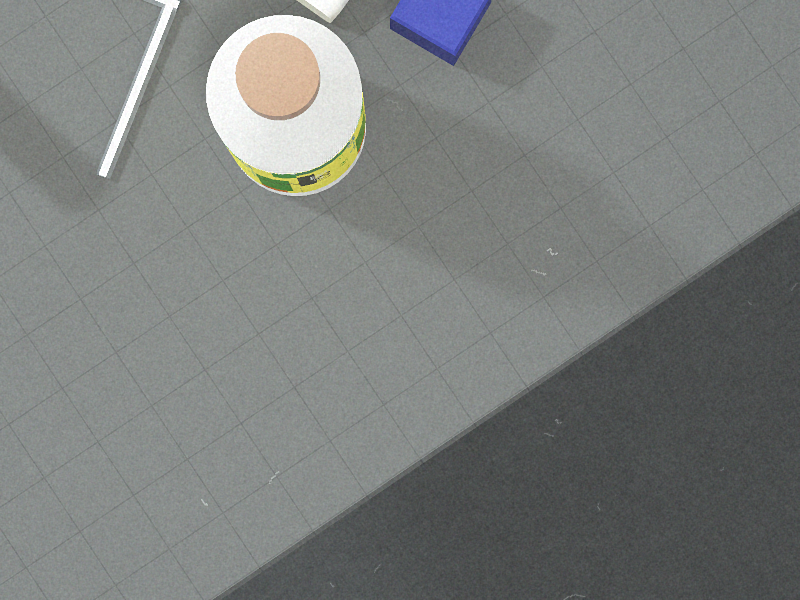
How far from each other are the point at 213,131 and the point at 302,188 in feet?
0.188

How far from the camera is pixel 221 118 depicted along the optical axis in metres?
0.877

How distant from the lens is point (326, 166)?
912 mm

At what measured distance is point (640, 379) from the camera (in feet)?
5.612

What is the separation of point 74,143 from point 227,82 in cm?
14.6

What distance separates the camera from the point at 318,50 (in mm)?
866

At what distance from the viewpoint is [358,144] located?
95.3 centimetres

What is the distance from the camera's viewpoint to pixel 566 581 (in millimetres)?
1704

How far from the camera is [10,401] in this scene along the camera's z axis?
0.987 meters

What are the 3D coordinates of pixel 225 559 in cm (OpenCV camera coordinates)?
(-7.3, 10.9, 98.4)

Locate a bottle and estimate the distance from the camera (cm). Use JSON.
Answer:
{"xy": [288, 104], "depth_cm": 83.7}

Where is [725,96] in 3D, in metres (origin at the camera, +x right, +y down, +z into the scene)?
(0.137, -0.086, 0.993)

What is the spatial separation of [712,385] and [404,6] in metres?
0.801

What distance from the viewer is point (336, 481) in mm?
985

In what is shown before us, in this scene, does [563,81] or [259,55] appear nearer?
[259,55]

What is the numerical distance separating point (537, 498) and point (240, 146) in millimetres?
867

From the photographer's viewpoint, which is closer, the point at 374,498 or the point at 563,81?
the point at 563,81

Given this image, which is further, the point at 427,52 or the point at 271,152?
the point at 427,52
